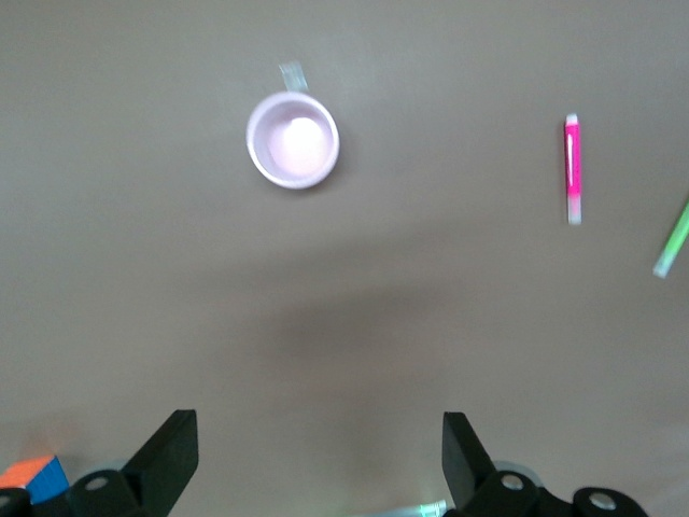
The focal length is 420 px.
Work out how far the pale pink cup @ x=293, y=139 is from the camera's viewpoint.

Estimated at 49.8 cm.

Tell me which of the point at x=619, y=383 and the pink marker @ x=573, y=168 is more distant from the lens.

Farther: the point at x=619, y=383

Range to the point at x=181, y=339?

Approximately 56.1 cm.

